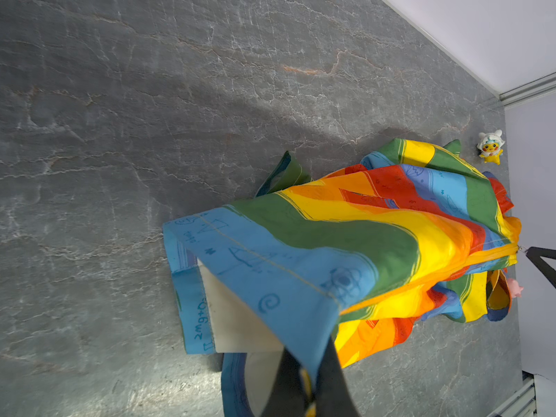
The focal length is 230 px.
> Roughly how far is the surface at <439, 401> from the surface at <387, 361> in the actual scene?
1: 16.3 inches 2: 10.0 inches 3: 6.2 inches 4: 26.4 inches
3
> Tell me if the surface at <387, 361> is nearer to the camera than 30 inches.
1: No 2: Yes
2
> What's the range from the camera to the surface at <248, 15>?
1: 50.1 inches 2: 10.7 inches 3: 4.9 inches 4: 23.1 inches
2
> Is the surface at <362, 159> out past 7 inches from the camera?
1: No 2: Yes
2
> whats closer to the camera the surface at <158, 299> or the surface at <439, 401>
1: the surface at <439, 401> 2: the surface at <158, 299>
2
